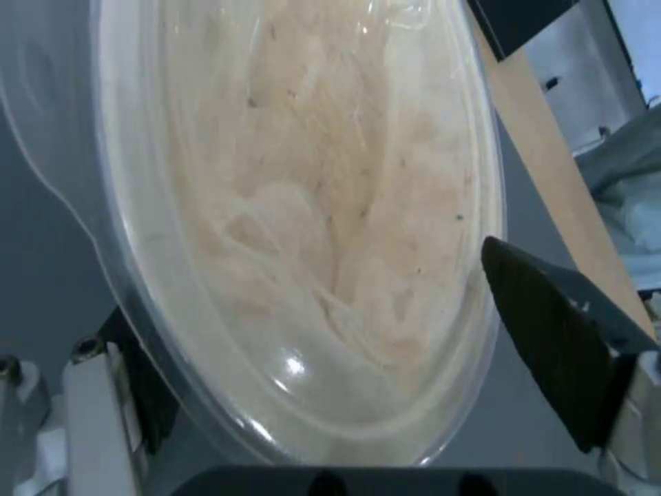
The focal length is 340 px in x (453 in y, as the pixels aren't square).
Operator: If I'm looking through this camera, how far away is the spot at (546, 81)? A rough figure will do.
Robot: The z-distance from the camera to the spot at (546, 81) is 257 centimetres.
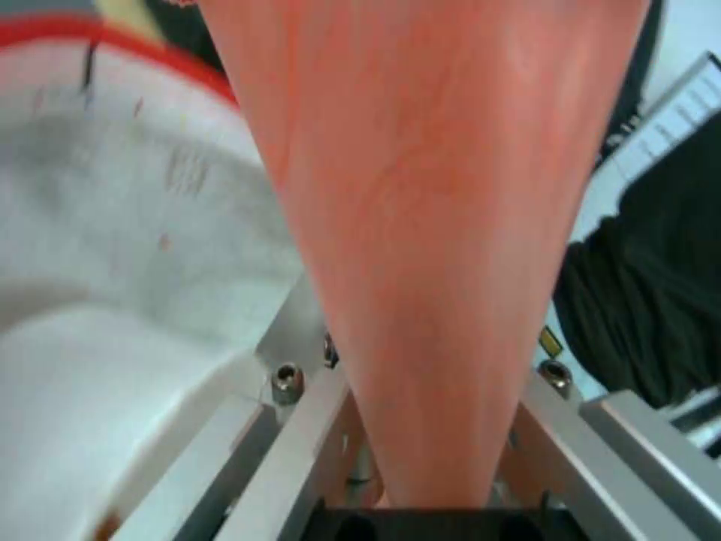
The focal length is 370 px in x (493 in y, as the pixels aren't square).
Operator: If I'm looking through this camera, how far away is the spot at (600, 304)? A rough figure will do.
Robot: The z-distance from the camera to the spot at (600, 304) is 75 centimetres.
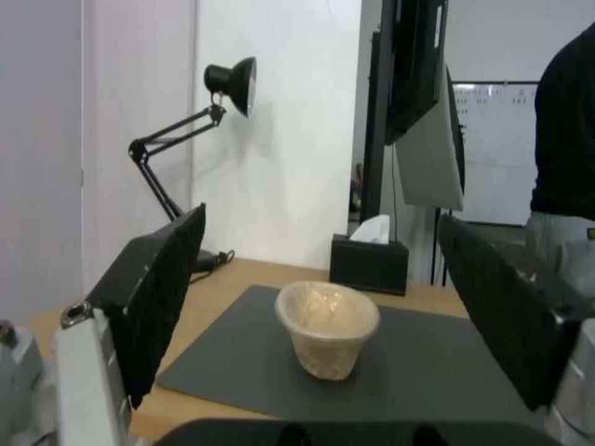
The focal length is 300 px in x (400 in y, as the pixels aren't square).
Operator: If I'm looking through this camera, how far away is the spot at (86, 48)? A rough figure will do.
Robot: The z-distance from the camera to the spot at (86, 48) is 103 centimetres.
